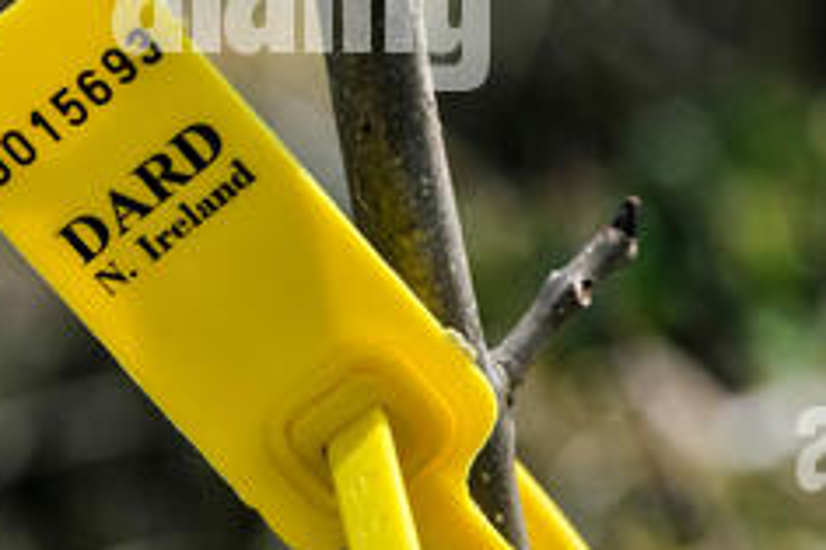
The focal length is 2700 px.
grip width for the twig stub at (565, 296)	0.4 cm
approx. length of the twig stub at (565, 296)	2.1 cm
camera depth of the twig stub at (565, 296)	25.2 cm
